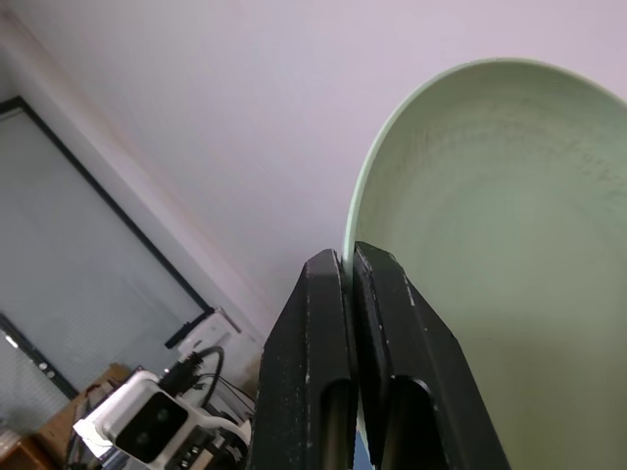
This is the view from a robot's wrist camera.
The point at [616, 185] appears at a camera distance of 16.2cm.
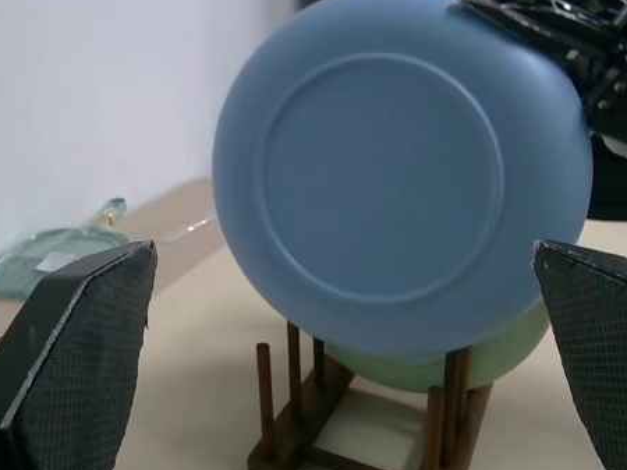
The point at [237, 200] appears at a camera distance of 26.0cm.
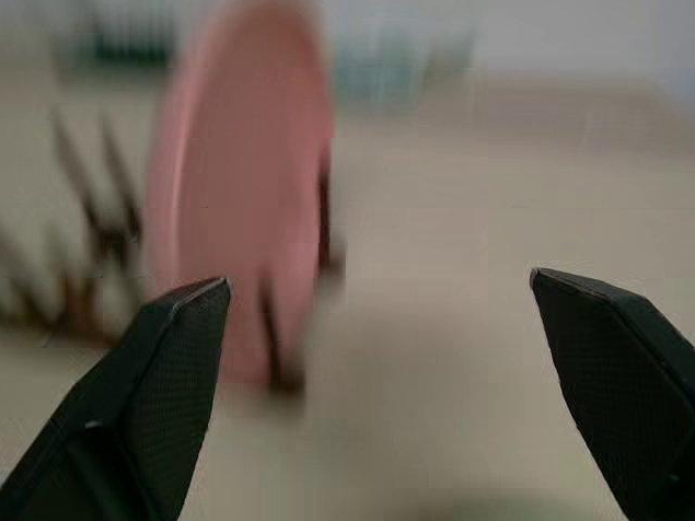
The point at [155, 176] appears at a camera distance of 13.4cm.
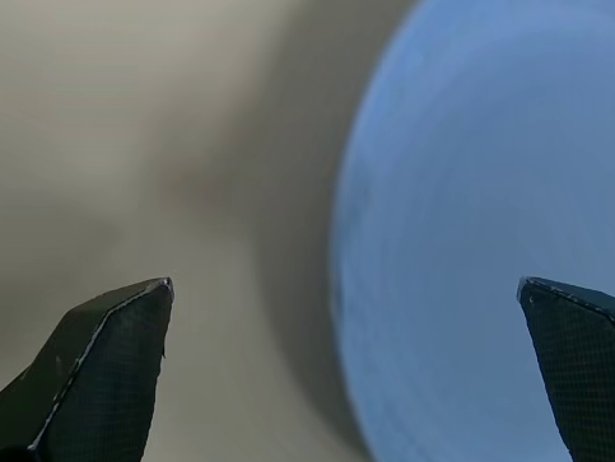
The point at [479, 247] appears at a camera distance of 14.9cm.
